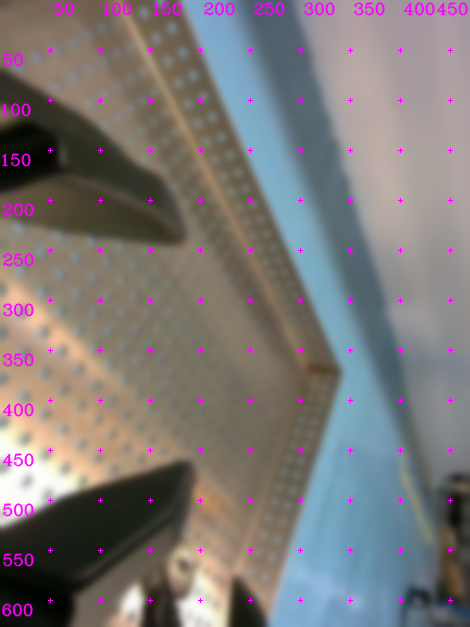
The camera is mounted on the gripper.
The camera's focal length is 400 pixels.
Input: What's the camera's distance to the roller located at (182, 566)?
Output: 24.8 cm.
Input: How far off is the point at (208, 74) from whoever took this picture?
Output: 26.4 cm.
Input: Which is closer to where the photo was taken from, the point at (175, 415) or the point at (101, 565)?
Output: The point at (101, 565).
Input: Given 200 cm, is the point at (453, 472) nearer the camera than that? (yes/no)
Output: Yes.
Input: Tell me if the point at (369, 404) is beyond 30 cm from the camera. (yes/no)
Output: Yes.
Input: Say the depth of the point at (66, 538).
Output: 7.0 cm.
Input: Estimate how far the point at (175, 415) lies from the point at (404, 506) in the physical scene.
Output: 75.2 cm.
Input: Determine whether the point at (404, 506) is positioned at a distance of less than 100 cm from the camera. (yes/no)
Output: Yes.
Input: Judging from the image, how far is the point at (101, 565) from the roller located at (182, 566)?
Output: 21.9 cm.
